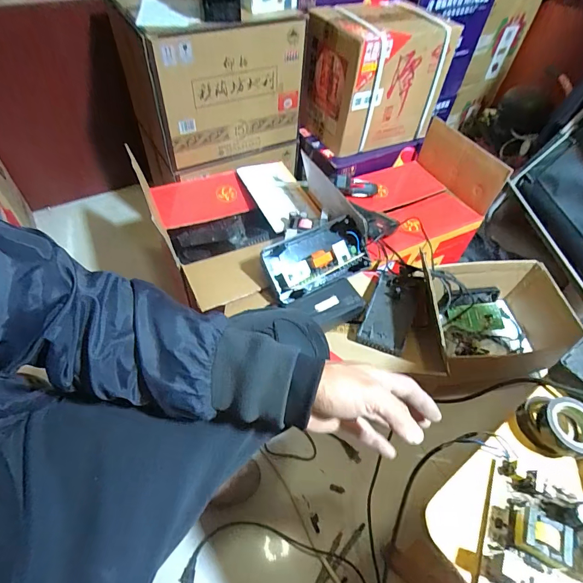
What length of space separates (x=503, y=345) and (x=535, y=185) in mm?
486

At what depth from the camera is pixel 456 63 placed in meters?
1.23

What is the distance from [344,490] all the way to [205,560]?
1.009ft

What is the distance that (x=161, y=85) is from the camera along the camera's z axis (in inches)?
30.77

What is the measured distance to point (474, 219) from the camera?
95.2 cm

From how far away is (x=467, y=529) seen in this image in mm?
311

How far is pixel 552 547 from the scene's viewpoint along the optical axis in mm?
281

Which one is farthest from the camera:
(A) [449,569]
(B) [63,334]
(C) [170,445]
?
(A) [449,569]

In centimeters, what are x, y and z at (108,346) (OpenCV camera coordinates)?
(-16.3, 4.9, 33.3)

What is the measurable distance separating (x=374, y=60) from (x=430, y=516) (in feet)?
2.77

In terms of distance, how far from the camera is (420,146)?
1099 mm

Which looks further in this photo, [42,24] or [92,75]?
[92,75]

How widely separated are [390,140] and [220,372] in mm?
933

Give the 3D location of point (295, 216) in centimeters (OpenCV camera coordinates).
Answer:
(0.8, -17.5, 86.6)

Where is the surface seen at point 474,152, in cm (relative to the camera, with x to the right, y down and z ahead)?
(47.1, -35.7, 95.2)

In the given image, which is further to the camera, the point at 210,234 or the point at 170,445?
the point at 210,234

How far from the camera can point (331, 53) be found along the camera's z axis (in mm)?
844

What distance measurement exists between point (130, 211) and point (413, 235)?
91.5cm

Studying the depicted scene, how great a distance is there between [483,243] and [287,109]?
779mm

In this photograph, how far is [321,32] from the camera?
0.84 metres

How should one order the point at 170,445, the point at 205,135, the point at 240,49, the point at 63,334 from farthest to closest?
the point at 205,135 > the point at 240,49 > the point at 170,445 > the point at 63,334

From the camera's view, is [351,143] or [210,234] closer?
[210,234]

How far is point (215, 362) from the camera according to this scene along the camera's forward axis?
1.111 feet
